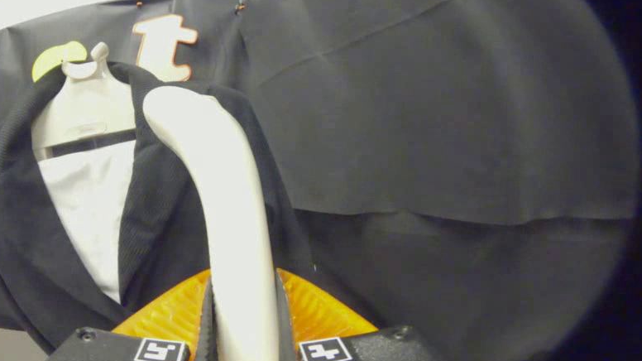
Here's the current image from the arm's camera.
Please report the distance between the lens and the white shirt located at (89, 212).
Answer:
0.19 m
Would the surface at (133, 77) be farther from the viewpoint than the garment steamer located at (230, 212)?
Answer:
Yes
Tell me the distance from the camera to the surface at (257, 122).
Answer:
0.32 m
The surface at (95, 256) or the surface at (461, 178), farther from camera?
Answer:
The surface at (461, 178)
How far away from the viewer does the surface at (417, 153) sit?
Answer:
0.43 m
